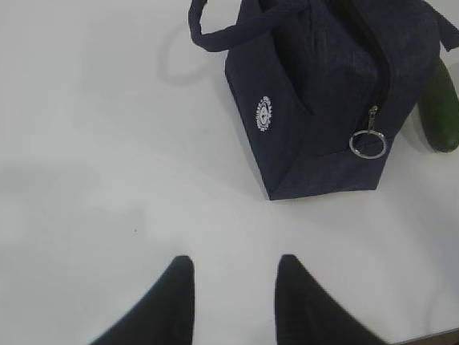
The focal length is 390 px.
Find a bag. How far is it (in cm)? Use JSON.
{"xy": [328, 75], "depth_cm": 28.0}
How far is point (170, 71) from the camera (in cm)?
49.4
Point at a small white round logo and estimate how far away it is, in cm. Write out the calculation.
Location: (263, 111)
Edge pixels: (263, 96), (263, 131)
Apparent span = 131 - 96 = 35 px
True span ≈ 3.3 cm
Distance from the camera = focal length * true span / apparent span = 390 * 3.3 / 35 = 36.8 cm
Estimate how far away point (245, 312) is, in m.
0.332
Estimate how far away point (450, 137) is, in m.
0.433
